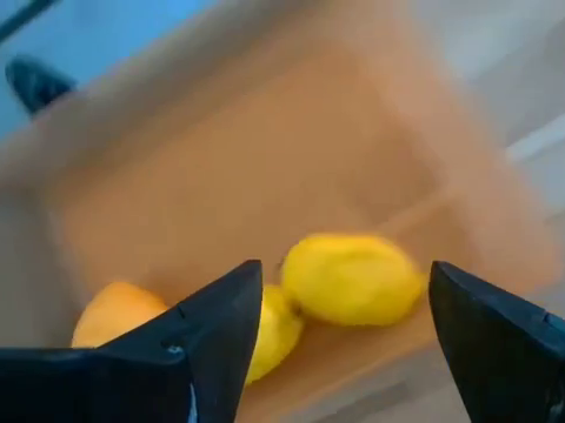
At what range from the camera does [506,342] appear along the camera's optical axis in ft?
0.213

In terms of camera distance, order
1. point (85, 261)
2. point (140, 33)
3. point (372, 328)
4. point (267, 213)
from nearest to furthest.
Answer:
1. point (372, 328)
2. point (267, 213)
3. point (85, 261)
4. point (140, 33)

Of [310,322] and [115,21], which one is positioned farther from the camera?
[115,21]

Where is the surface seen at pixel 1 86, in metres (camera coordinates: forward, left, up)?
(0.306, 0.218, 0.097)

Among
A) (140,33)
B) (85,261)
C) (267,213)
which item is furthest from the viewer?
(140,33)

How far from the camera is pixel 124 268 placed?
0.832 feet

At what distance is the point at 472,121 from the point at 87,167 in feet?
0.806

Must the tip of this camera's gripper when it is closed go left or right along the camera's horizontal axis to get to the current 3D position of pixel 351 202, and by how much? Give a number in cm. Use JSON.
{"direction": "right", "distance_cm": 2.6}

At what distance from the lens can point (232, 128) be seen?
25.1 centimetres

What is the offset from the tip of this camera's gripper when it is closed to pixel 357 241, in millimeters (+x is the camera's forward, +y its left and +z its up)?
(79, -21, 5)

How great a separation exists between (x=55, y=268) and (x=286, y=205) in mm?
156

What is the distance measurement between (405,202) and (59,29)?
0.291 m

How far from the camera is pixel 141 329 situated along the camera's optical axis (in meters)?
0.068

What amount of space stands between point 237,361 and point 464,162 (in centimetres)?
18.7

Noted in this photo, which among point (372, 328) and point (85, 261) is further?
point (85, 261)

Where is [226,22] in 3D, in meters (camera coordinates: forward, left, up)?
(0.228, 0.033, 0.112)

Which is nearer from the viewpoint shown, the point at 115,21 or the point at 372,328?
the point at 372,328

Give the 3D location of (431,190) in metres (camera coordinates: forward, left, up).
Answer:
(0.220, -0.088, 0.012)

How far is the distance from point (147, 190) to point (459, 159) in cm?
19.9

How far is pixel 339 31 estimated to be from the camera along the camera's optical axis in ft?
0.816

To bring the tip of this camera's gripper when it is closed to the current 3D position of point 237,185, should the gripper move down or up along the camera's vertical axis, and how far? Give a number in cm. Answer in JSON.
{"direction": "up", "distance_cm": 3.7}

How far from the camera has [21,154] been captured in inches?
8.87

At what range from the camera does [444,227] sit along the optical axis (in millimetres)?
216

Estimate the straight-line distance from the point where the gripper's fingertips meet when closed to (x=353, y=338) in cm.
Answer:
12.4

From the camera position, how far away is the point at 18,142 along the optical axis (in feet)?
0.714

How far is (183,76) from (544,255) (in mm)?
233

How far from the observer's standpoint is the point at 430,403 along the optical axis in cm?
20.4
